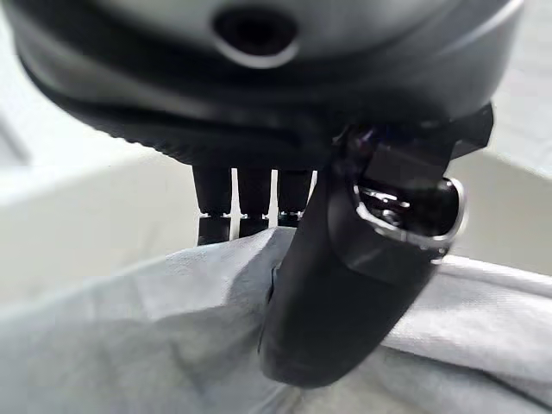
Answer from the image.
the point at [323, 269] z-depth: 68 mm.
depth of the point at [172, 55]: 45 mm.
the point at [364, 177] distance from lens: 63 mm.
real distance the point at [239, 131] to the point at [172, 55]: 20 mm.
viewer distance to the point at [214, 198]: 130 mm.
the point at [9, 340] depth estimate: 148 mm.
distance camera to the point at [239, 131]: 61 mm.
dist the point at [214, 198] to the point at [364, 177]: 87 mm.
